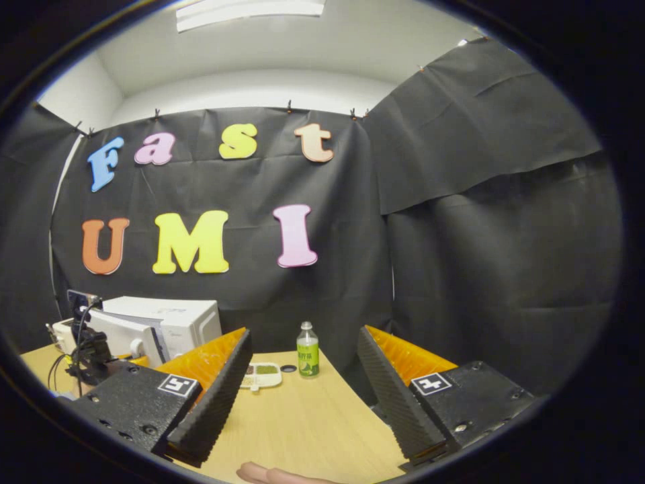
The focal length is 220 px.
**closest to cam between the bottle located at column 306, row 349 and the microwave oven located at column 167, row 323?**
The microwave oven.

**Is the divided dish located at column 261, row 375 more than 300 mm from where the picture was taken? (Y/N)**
Y.

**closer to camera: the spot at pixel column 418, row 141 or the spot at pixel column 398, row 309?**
The spot at pixel column 418, row 141.

